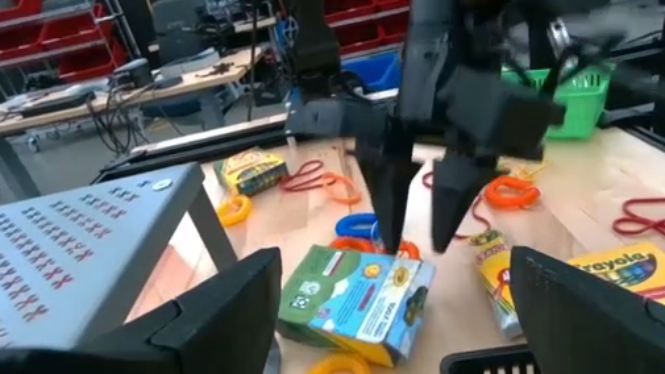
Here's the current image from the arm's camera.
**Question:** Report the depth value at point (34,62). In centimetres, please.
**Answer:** That's 393 cm.

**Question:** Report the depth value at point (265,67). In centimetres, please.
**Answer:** That's 218 cm.

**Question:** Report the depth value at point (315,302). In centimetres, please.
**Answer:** That's 30 cm.

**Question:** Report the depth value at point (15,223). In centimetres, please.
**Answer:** That's 22 cm.

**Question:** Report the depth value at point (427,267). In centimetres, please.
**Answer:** That's 30 cm.

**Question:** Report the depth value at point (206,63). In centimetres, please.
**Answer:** That's 210 cm.

